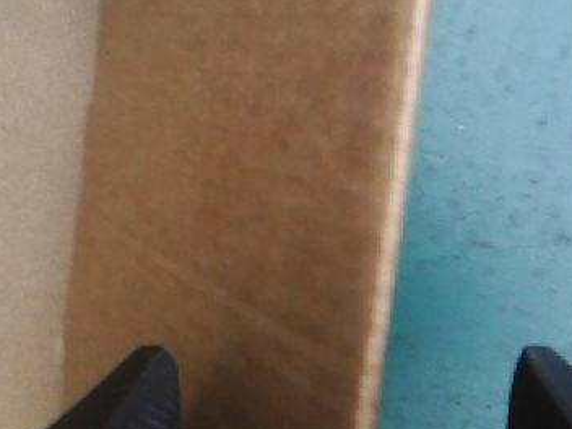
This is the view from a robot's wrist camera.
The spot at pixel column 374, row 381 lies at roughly 3.6 inches from the camera.
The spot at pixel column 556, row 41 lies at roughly 7.7 inches from the camera.
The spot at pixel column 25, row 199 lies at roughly 8.2 inches from the camera.
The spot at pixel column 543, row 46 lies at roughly 7.8 inches from the camera.
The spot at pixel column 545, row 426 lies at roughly 4.0 inches from the camera.
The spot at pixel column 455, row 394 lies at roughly 7.9 inches from the camera.
